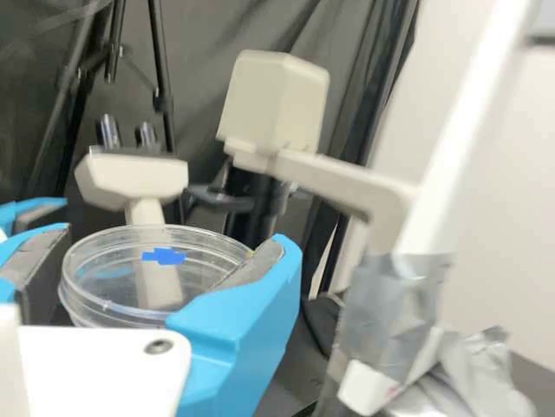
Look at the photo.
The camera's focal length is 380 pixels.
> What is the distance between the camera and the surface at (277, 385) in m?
Roughly 0.344 meters from the viewpoint.
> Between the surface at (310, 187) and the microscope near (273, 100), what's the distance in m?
About 0.073 meters, straight-line.
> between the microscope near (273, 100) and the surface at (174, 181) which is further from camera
the surface at (174, 181)
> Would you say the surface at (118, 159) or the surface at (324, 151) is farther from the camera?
The surface at (324, 151) is further away.
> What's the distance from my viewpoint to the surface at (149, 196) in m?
The depth is 0.485 meters.
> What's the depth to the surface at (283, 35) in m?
0.907 meters from the camera.
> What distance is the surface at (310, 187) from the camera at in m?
Its depth is about 0.269 meters.
